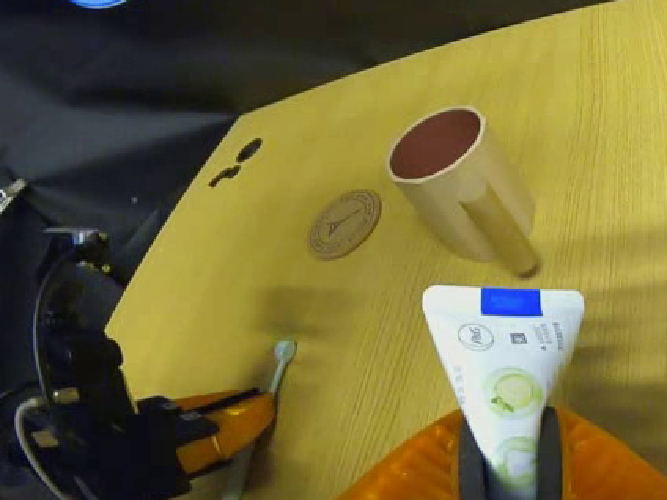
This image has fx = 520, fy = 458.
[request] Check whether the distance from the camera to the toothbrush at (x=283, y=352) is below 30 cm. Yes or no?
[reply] No
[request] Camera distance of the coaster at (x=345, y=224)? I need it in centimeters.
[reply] 52.0 cm
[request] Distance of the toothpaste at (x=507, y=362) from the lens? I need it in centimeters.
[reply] 13.0 cm
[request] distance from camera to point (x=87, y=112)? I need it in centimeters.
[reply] 91.5 cm
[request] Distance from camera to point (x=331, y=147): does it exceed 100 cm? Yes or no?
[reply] No
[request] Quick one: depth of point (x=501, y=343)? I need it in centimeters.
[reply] 13.3 cm
